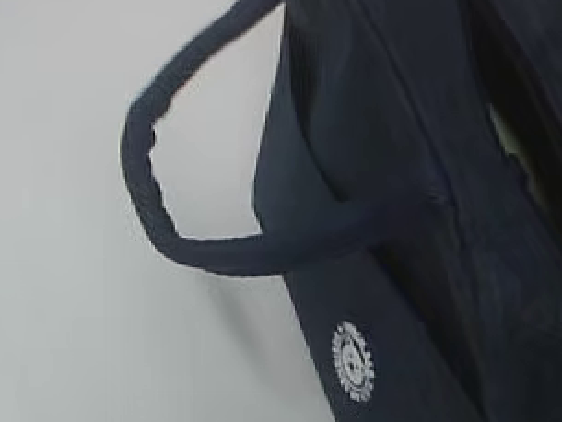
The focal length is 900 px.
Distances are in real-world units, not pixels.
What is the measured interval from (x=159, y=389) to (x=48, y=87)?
0.690ft

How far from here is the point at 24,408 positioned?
44.7cm

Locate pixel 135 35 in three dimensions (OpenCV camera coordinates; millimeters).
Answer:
(-88, -107, 583)

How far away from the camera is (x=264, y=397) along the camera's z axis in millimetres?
440

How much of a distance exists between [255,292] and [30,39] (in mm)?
228

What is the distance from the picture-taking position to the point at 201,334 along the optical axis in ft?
1.51

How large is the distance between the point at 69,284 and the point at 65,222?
0.04m

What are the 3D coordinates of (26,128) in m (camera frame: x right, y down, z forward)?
(-0.143, -0.046, 0.545)

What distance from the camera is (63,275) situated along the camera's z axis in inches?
19.17

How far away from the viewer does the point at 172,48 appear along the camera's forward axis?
0.57 metres

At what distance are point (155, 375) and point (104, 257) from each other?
76 millimetres

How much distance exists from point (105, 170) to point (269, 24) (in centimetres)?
14.2

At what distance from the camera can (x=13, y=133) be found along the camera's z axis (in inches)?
21.39

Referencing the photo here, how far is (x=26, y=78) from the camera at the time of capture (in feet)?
1.86

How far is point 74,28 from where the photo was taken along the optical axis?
0.59m

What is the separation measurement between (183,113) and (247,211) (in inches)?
3.16

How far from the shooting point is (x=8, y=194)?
51.9cm

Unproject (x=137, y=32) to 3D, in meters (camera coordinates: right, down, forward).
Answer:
(-0.087, -0.109, 0.584)
